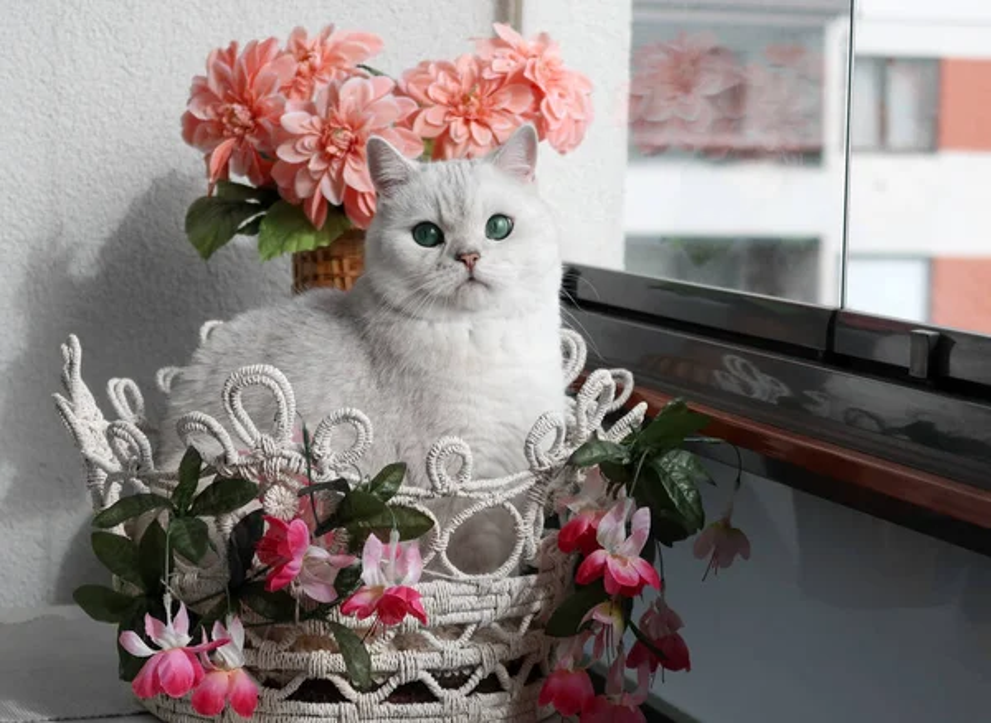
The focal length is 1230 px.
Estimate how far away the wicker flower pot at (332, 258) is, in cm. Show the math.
Edges: (291, 261), (363, 261)
Actual size ~ 7.5 cm
Size in the image = 363 - 291 = 72 px
Depth = focal length * actual size / size in the image = 1230 * 7.5 / 72 = 128.1 cm
